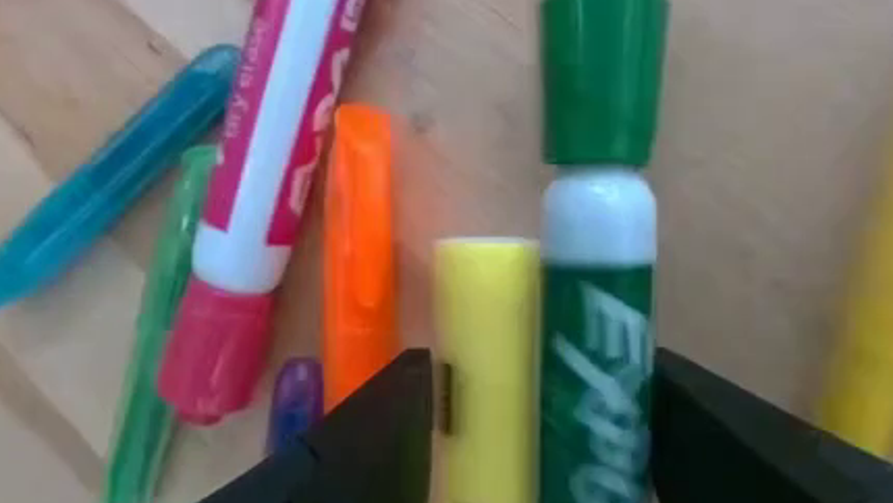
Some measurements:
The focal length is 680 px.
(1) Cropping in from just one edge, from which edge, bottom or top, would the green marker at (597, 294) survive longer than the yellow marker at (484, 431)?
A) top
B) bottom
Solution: B)
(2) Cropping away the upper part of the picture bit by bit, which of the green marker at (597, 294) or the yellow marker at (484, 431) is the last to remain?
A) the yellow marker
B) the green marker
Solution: A)
